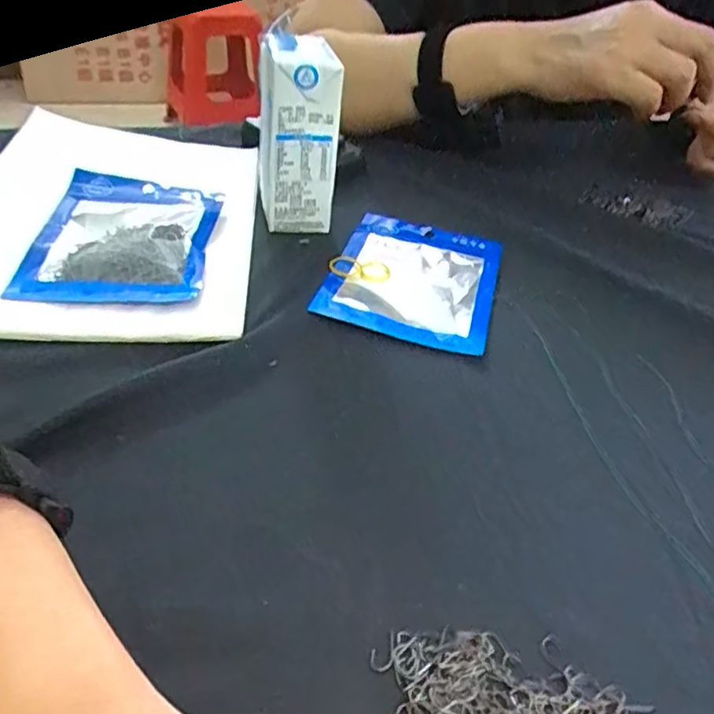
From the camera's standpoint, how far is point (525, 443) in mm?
309

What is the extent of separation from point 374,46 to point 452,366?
0.28 meters

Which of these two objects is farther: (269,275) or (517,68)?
(517,68)

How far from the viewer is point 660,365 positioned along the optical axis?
1.129 feet

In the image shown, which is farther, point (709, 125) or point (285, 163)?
point (709, 125)

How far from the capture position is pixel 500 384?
1.047 ft

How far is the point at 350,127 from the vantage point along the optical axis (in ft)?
1.58

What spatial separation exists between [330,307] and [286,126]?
0.11 m

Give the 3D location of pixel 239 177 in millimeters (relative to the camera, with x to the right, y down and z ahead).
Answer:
(-106, -161, 548)

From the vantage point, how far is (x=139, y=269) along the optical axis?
0.33 meters

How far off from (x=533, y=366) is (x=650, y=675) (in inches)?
6.27

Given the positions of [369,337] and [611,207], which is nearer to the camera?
[369,337]

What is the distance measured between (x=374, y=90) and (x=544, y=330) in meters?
0.26

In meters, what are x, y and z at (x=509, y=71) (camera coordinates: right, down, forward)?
(0.115, -0.214, 0.458)

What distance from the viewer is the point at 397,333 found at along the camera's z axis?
327 mm

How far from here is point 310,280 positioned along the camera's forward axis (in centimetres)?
35.8

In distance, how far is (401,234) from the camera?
1.386ft

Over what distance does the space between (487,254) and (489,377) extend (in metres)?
0.12

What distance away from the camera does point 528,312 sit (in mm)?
364

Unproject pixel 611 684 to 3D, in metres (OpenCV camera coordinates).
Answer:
(0.084, 0.108, 0.201)

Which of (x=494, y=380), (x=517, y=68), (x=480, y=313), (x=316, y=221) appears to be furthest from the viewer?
(x=517, y=68)

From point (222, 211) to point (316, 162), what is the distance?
69mm

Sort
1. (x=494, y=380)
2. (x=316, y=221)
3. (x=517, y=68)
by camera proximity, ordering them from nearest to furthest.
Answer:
(x=494, y=380), (x=316, y=221), (x=517, y=68)
